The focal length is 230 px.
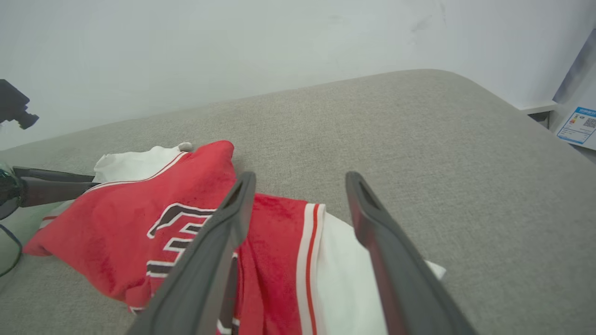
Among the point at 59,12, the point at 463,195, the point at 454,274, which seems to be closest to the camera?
the point at 454,274

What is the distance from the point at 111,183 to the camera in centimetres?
22.7

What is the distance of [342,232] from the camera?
0.562 feet

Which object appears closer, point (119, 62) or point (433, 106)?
point (433, 106)

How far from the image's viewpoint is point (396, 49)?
0.56m

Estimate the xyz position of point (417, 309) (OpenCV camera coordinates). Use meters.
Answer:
(0.030, 0.036, 0.055)

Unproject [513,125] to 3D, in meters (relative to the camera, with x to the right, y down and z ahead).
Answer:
(0.260, -0.046, 0.261)

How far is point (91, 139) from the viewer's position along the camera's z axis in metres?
0.38

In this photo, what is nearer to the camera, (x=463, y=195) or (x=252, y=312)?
(x=252, y=312)

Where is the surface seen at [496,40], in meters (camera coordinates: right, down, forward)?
(0.518, -0.320, 0.562)

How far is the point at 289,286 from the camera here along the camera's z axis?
152 millimetres

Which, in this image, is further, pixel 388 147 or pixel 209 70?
pixel 209 70

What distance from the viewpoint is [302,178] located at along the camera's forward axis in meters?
0.23

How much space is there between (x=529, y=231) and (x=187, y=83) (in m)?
0.67

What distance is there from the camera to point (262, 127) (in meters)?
0.31

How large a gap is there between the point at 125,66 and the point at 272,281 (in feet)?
2.10

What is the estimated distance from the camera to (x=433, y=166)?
8.90 inches

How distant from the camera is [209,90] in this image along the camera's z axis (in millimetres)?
594

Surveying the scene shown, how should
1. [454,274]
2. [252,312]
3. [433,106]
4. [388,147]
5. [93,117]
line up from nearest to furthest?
[252,312]
[454,274]
[388,147]
[433,106]
[93,117]

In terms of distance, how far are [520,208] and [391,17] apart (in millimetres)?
503

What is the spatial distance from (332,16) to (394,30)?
0.16 m

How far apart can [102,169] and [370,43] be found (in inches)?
23.17

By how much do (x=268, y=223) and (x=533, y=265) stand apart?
0.20m
